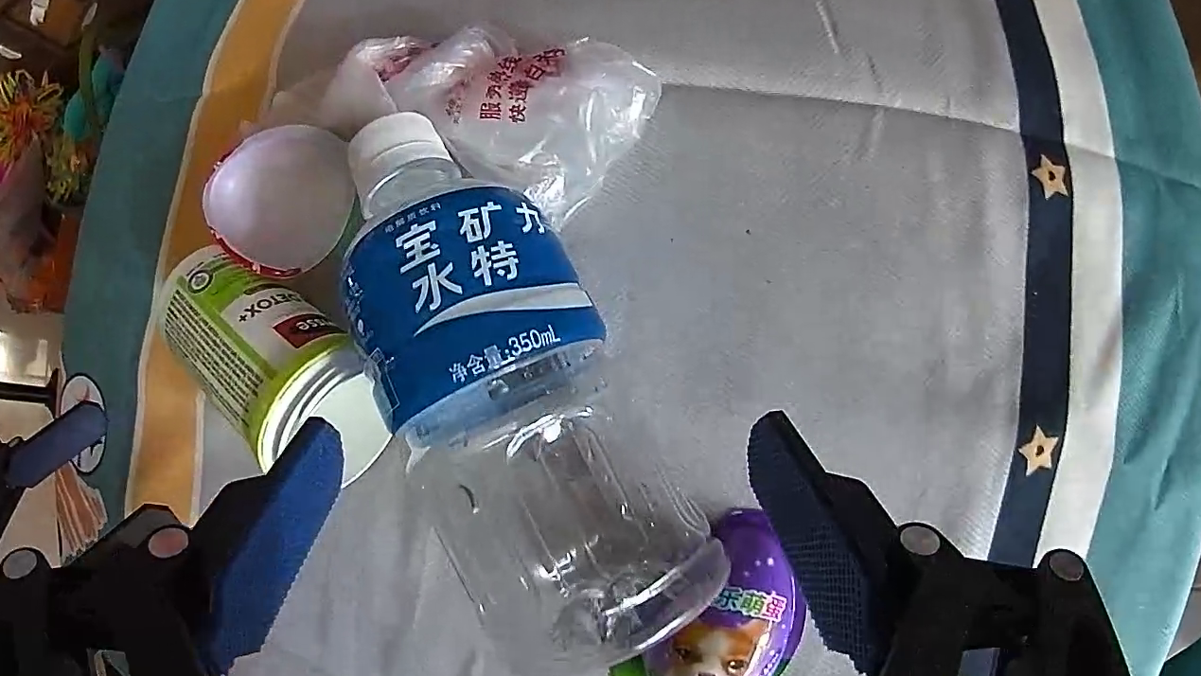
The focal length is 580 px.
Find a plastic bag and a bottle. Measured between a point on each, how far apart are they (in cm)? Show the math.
Plastic bag: pixel (539, 122), depth ≈ 16.4 cm
Bottle: pixel (581, 562), depth ≈ 11.2 cm
Gap across the image ≈ 10.5 cm
Depth gap = 16.4 - 11.2 = 5.2 cm
Total distance = √(gap across the image² + depth gap²) = √(10.5² + 5.2²) = 11.7 cm
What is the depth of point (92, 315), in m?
0.259
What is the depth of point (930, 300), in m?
0.149
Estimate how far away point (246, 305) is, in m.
0.167
